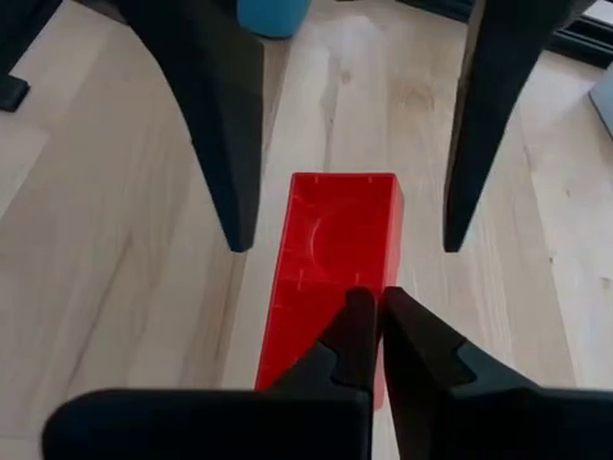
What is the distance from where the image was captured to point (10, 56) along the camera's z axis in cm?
30.5

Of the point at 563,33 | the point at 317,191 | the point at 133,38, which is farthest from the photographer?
the point at 563,33

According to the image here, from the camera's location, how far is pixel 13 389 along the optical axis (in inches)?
8.18

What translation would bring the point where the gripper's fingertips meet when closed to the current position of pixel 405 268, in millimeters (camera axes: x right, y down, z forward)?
(51, 8, 178)

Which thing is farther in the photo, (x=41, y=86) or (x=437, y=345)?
(x=41, y=86)

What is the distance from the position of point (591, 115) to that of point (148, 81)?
0.449 metres

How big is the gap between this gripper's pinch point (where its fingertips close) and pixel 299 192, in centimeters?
4.0

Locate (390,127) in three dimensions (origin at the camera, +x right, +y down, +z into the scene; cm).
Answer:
(7.3, -8.9, 35.4)

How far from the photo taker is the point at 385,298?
0.323 feet

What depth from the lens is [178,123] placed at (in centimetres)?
30.8

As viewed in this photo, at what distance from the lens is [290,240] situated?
0.120 metres

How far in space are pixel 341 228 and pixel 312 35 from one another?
0.334m

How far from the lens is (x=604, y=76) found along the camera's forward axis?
1.416 feet

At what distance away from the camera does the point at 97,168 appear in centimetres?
27.7

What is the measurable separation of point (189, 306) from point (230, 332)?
1.12 inches

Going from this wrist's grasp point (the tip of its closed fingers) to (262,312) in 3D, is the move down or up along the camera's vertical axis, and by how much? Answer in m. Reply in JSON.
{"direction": "down", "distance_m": 0.030}

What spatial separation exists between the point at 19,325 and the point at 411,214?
252mm

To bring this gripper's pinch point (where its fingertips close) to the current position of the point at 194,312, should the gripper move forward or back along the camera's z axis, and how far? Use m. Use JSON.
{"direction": "forward", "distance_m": 0.135}

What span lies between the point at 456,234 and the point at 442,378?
6.2 centimetres

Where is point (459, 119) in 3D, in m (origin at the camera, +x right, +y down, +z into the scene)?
(0.040, -0.029, 0.106)

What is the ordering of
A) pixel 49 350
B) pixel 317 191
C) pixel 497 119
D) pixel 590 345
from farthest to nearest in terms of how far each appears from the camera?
pixel 590 345
pixel 49 350
pixel 317 191
pixel 497 119

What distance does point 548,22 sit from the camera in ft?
0.292

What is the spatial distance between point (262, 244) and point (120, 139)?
4.80 inches

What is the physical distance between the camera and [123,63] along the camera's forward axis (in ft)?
1.069

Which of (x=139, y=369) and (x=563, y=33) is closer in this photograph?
(x=139, y=369)

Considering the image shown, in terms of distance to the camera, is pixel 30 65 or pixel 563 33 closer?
pixel 30 65

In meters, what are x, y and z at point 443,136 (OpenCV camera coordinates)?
(0.123, -0.084, 0.364)
